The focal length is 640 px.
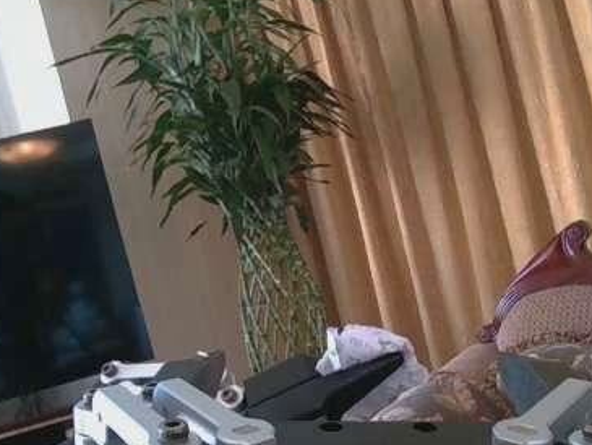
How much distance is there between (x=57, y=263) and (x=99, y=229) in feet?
0.630

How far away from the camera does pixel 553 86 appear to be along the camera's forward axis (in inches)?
82.00

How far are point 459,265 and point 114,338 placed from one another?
134.1 cm

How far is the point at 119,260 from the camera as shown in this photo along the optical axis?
241.2 centimetres

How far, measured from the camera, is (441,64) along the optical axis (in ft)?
7.678

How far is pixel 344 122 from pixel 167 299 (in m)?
1.098

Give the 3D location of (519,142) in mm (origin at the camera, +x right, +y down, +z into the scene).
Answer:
(796, -285, 2209)

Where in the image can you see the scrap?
(357, 351)

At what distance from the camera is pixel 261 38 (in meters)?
2.214

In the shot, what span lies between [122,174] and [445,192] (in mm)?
1371

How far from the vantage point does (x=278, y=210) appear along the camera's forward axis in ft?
7.144

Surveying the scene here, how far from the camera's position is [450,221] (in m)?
2.442

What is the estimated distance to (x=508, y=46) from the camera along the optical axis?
7.125 ft

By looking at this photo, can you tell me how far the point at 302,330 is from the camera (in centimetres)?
215.1

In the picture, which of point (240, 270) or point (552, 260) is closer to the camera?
point (552, 260)

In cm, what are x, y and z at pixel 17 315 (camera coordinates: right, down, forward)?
(-100.2, 33.7, 233.7)

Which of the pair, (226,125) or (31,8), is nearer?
(226,125)

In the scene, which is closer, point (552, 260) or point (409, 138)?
point (552, 260)
